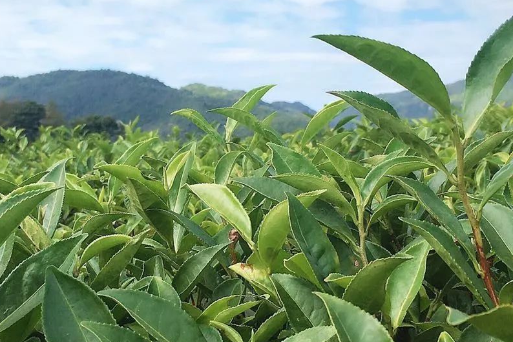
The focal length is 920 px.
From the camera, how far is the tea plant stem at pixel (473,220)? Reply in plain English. The tea plant stem at pixel (473,220) appears at a camera distance of 502 mm.
